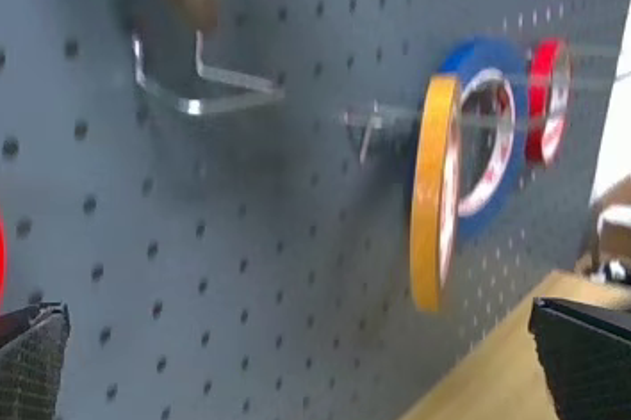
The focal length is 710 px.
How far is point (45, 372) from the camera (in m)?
0.10
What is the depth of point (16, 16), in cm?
18.1
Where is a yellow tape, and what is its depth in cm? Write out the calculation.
Location: (430, 194)
Edges: (426, 311), (443, 74)
Apparent span = √((443 − 426)² + (311 − 74)²) = 238 px
Physical span ≈ 10.6 cm
Depth = focal length × physical span ÷ apparent span = 710 × 10.6 ÷ 238 = 31.6 cm
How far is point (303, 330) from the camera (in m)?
0.33
